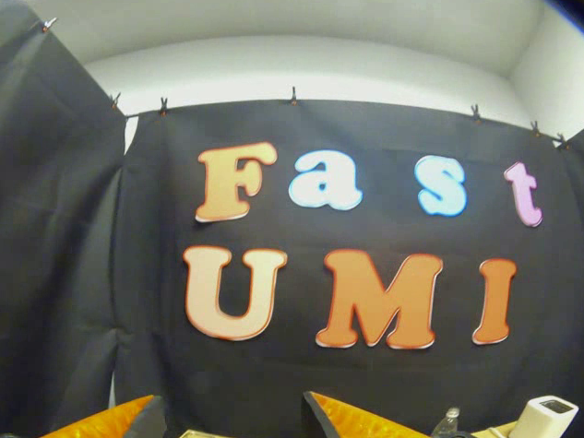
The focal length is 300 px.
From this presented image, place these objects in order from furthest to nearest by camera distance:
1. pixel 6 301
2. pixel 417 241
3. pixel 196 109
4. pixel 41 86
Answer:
1. pixel 196 109
2. pixel 417 241
3. pixel 41 86
4. pixel 6 301

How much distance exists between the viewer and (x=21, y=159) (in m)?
0.413

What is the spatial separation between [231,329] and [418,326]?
1.636ft

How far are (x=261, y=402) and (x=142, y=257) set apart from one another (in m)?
0.567

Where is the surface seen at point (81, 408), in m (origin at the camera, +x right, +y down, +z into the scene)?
(-0.540, 0.576, 0.477)

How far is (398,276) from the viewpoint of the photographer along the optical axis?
2.371ft

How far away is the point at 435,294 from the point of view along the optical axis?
712 millimetres

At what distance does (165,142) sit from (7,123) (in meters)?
0.514

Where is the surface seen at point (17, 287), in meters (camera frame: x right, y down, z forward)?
(-0.556, 0.146, 0.395)

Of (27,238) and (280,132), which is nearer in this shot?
(27,238)

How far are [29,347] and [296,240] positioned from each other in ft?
2.376

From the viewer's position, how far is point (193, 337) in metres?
0.688

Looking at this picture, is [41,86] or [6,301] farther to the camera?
[41,86]

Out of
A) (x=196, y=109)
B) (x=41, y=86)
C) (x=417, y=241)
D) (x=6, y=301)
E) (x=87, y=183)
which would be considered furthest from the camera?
(x=196, y=109)

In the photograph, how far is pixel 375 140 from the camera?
2.729 ft

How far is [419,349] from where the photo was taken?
672 mm

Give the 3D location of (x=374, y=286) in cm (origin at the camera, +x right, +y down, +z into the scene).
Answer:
(21.4, 18.7, 71.5)

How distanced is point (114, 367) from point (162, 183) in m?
0.639

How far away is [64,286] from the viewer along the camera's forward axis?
536 mm

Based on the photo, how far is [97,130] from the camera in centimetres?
66.3

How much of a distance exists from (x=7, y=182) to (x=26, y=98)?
0.731 feet

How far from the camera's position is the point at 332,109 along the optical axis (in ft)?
2.856

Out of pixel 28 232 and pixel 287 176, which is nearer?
pixel 28 232
